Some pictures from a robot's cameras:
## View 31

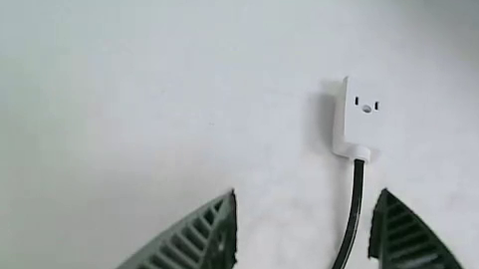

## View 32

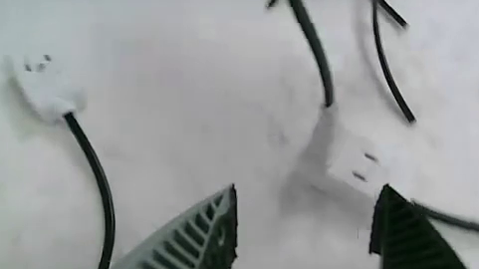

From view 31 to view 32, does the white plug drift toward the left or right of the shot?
Left.

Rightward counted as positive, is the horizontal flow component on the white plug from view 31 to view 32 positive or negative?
Negative.

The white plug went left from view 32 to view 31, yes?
No.

